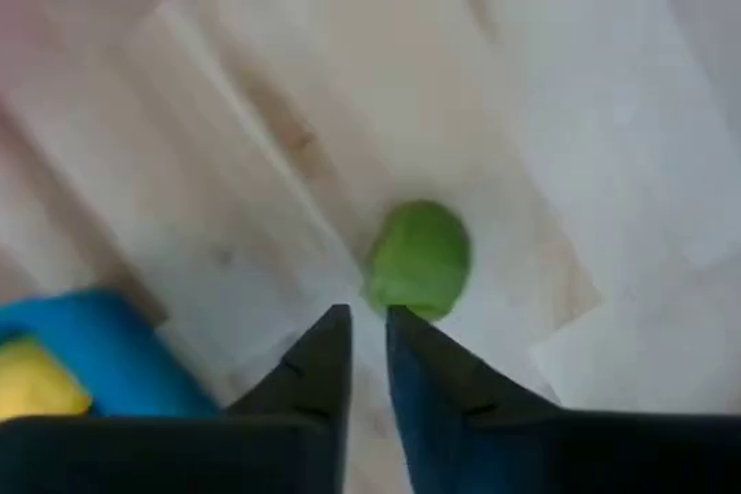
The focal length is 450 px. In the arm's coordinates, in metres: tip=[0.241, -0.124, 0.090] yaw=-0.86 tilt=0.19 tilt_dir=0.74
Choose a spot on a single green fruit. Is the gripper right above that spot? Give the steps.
Single green fruit: at (419, 258)
Spot straight below the gripper: (355, 258)
Offset right in the image: about 0.023 m
Offset up in the image: about 0.007 m
Image right, in the arm's axes = (cos(yaw), sin(yaw)) = (cos(-0.86), sin(-0.86)) = (0.652, -0.758)
Image up, in the arm's axes = (-sin(yaw), cos(yaw)) = (0.758, 0.652)
Move = offset right * image right + offset up * image up = 0.023 * (0.652, -0.758) + 0.007 * (0.758, 0.652) = (0.020, -0.013) m
New position = tip + move = (0.241, -0.124) + (0.020, -0.013) = (0.261, -0.137) m
Length of the move = sqrt(0.020^2 + (-0.013)^2) = 0.024 m
Lined up (within 0.02 m)? 0.024 >= 0.02, so no
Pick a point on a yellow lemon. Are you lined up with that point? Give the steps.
Yellow lemon: at (13, 389)
Spot straight below the gripper: (355, 258)
Offset right in the image: about -0.127 m
Offset up in the image: about -0.039 m
Image right, in the arm's axes = (cos(yaw), sin(yaw)) = (cos(-0.86), sin(-0.86)) = (0.652, -0.758)
Image up, in the arm's axes = (-sin(yaw), cos(yaw)) = (0.758, 0.652)
Move = offset right * image right + offset up * image up = -0.127 * (0.652, -0.758) + (-0.039) * (0.758, 0.652) = (-0.112, 0.071) m
New position = tip + move = (0.241, -0.124) + (-0.112, 0.071) = (0.129, -0.053) m
Length of the move = sqrt((-0.112)^2 + 0.071^2) = 0.133 m
Lined up (within 0.02 m)? 0.133 >= 0.02, so no
